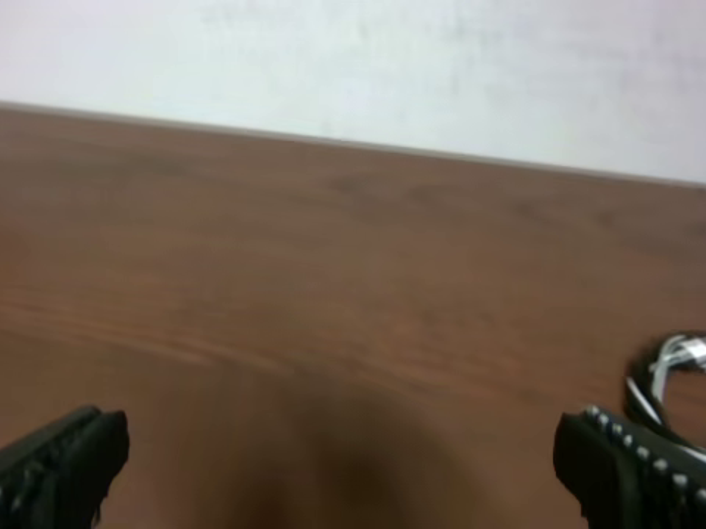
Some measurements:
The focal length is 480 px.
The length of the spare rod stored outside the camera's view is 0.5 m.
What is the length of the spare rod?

The spare rod is 0.5 m long.

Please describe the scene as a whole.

A brown surface with a wood grain fills most of the view, and a pale, whitish area lies beyond its far edge. Two dark gripper fingers enter from the lower left and lower right corners. A curved black and white item, partly cut off by the frame, lies near the right-hand finger.

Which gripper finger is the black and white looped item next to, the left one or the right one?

The right one.

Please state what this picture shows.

The picture shows a brown wood-grained surface bordered by a pale area, with two black gripper fingers at the lower edges and a black and white looped item at the right.

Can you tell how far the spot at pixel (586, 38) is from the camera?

Approximately 50.4 cm.

